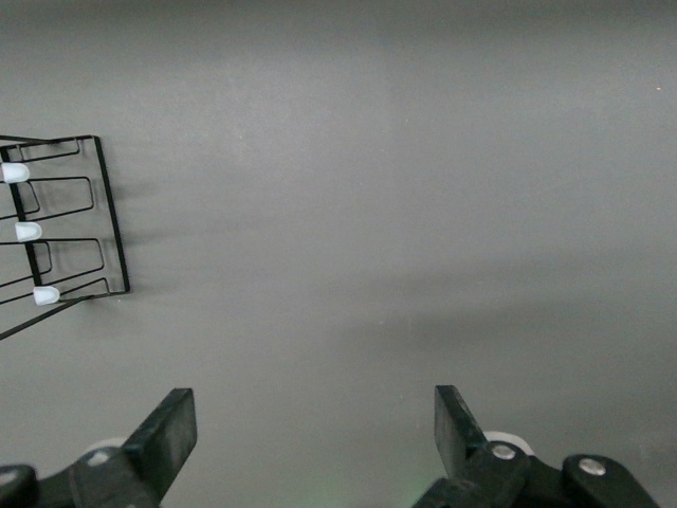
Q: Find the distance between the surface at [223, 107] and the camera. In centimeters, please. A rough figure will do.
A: about 56 centimeters
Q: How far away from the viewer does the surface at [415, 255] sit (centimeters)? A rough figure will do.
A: about 59 centimeters
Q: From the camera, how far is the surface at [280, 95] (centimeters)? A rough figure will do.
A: about 55 centimeters
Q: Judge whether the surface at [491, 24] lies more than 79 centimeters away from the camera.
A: no
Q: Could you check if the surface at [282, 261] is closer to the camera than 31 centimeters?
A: no
